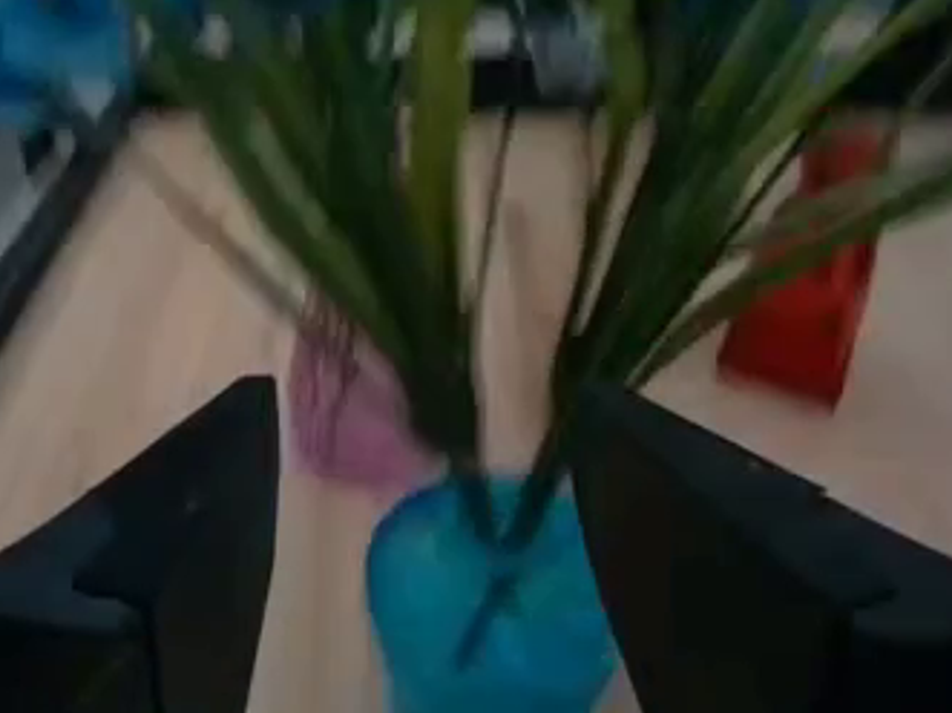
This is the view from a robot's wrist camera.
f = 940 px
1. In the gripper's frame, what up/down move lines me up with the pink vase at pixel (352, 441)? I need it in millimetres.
Down by 135 mm.
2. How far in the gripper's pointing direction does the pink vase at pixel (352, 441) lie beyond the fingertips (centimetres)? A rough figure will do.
22 cm.
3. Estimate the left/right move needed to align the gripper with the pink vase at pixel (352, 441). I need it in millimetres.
Left by 12 mm.
